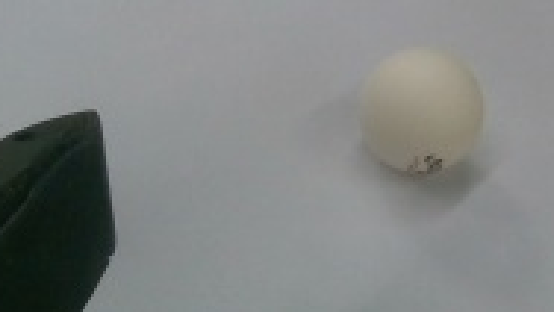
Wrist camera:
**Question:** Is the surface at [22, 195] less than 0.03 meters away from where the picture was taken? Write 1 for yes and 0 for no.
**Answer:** 0

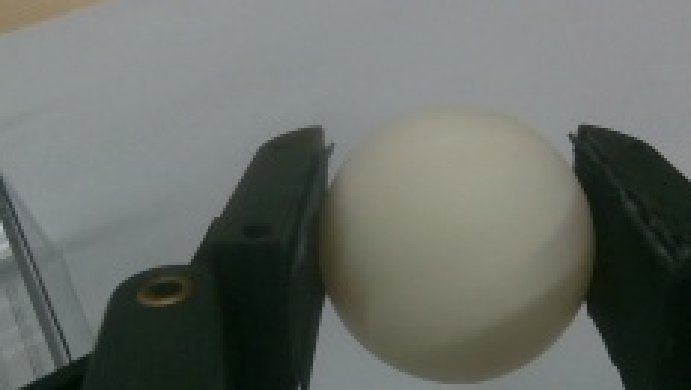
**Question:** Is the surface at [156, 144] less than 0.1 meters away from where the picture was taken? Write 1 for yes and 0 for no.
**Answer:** 0

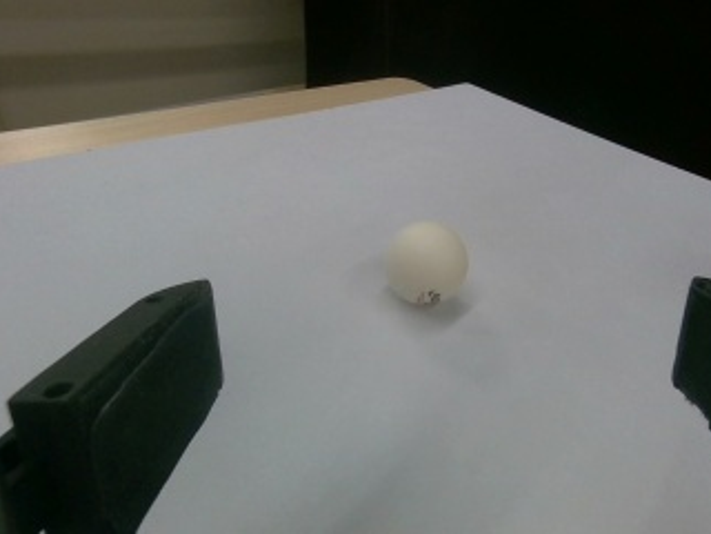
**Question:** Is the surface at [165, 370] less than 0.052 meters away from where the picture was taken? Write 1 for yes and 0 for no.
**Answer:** 0

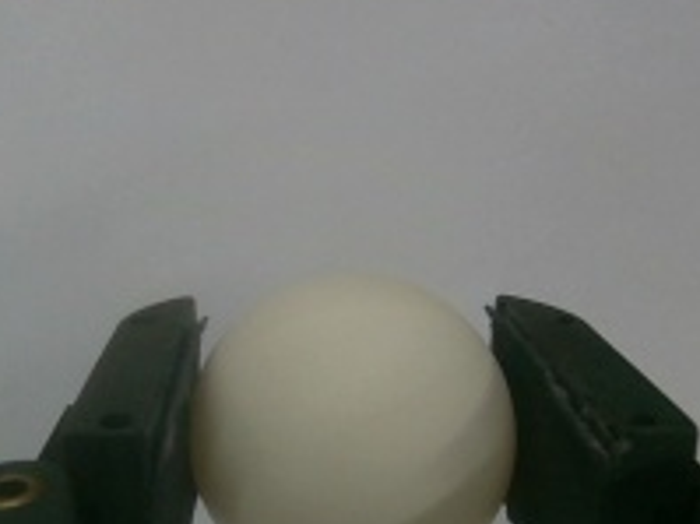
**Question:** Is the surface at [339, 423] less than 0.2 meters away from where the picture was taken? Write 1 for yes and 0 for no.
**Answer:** 1

